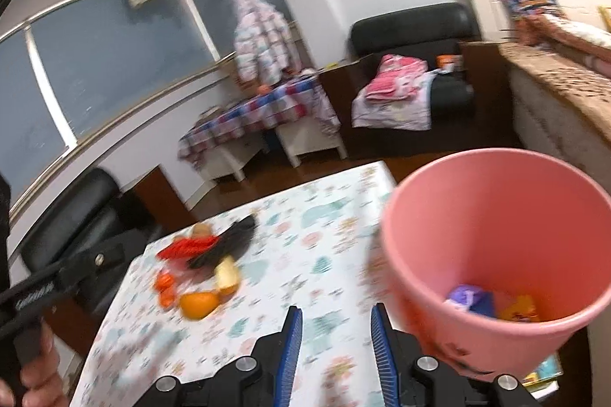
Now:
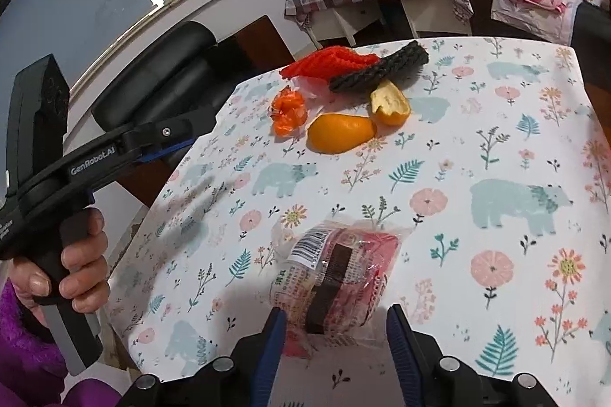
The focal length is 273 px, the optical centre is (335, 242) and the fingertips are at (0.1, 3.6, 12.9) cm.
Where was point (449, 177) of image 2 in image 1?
[263, 327]
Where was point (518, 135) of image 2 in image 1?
[312, 278]
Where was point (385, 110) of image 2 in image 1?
[220, 285]
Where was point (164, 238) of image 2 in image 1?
[100, 388]
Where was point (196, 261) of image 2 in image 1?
[125, 404]
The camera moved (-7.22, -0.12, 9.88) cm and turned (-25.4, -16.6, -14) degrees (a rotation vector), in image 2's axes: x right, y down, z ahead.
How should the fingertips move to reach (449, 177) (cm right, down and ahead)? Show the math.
In image 1: (263, 327)
Lens distortion: too large to triangulate
Estimated depth ≈ 16.2 cm
Right of the camera ≈ 7.3 cm
Down from the camera ≈ -4.2 cm
Offset = (right, down, depth) - fingertips = (7.3, -4.2, 16.2) - (0.1, 3.6, 12.9) = (7.2, -7.8, 3.3) cm
Between the fingers? no
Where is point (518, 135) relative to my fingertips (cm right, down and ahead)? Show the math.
In image 1: (312, 278)
Lens distortion: too large to triangulate
Estimated depth ≈ 15.3 cm
Right of the camera ≈ 13.2 cm
Down from the camera ≈ -7.8 cm
Offset = (right, down, depth) - fingertips = (13.2, -7.8, 15.3) - (0.1, 3.6, 12.9) = (13.1, -11.4, 2.4) cm
Between the fingers? no
